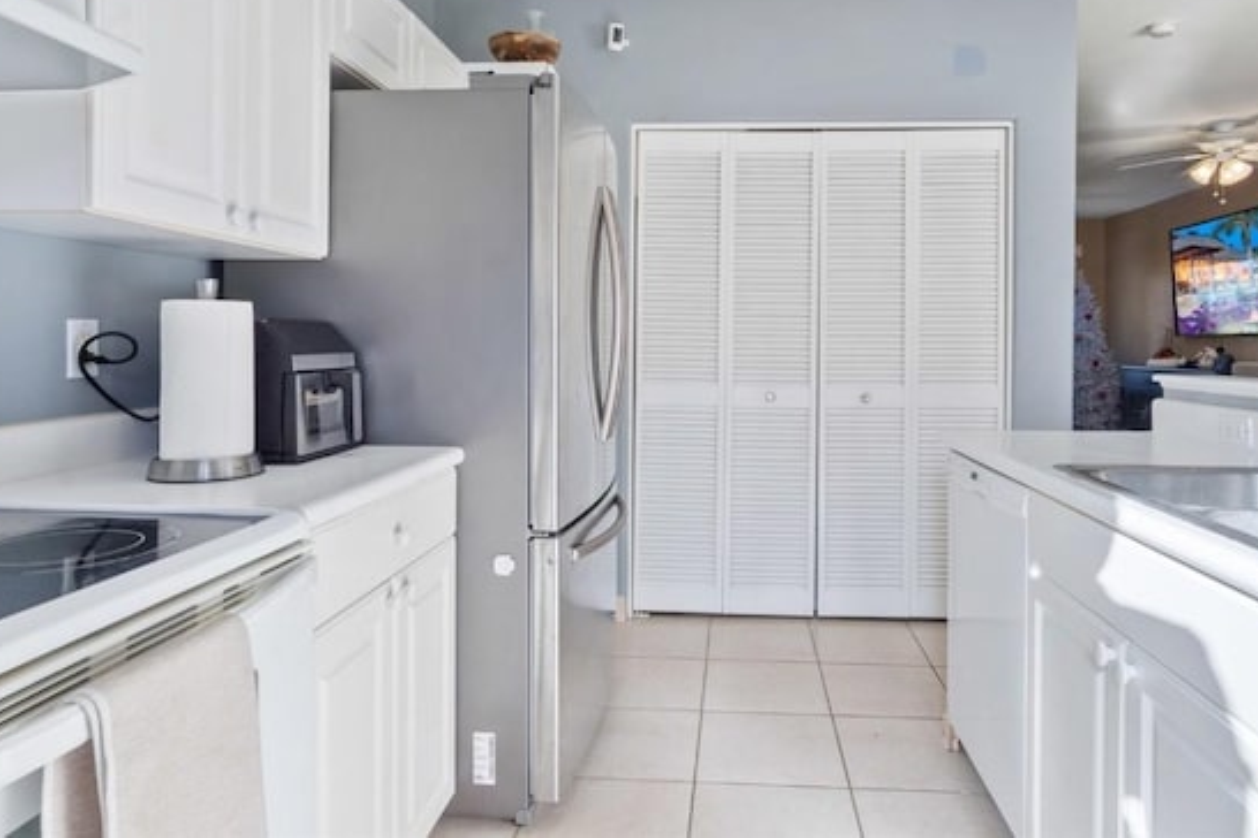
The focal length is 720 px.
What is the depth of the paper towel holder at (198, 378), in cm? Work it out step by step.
Endpoints: (204, 296), (204, 483)
Physical size: about 33.9 cm
Size in pixels = 483 - 296 = 187 px
Distance from the camera = focal length * physical size / size in pixels = 720 * 33.9 / 187 = 130.5 cm
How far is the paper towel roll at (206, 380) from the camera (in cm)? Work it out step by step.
Endpoints: (207, 299), (206, 460)
Physical size: about 29.3 cm
Size in pixels = sqrt((207 - 206)^2 + (460 - 299)^2) = 161 px
Distance from the camera = focal length * physical size / size in pixels = 720 * 29.3 / 161 = 131.0 cm
